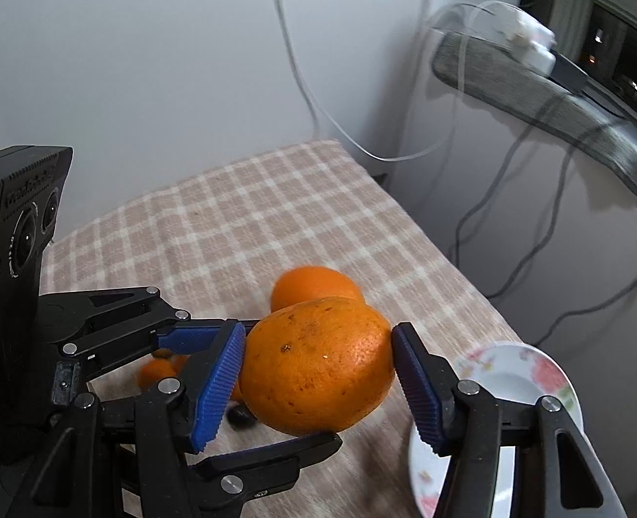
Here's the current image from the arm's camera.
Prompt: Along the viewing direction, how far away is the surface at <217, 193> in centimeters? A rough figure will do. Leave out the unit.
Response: 35

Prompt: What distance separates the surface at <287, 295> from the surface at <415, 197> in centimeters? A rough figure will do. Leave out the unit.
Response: 43

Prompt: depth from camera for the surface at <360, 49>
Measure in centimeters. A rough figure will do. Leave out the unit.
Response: 36

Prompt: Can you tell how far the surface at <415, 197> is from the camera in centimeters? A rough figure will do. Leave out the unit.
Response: 56

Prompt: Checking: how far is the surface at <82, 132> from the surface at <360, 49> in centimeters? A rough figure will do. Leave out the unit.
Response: 38

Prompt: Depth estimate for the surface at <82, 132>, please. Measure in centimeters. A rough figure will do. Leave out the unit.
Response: 24

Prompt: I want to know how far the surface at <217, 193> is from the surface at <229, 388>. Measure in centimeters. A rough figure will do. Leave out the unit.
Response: 30

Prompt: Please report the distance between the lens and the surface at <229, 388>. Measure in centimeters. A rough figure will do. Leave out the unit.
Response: 9

